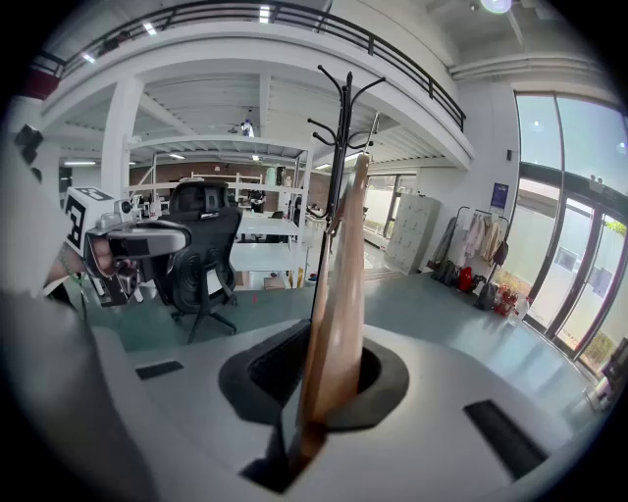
camera distance the spot at (282, 220) minus the spot at (337, 157): 1.40 m.
further back: the spot at (261, 139) or the coat rack at (340, 118): The spot at (261, 139).
Distance (the coat rack at (340, 118), the spot at (282, 220)): 1.58 m.
line length the spot at (337, 157) to the spot at (204, 199): 0.65 m.
which nearer the spot at (204, 199) vs the spot at (399, 173): The spot at (204, 199).
the spot at (404, 188) distance from lens: 3.97 m.
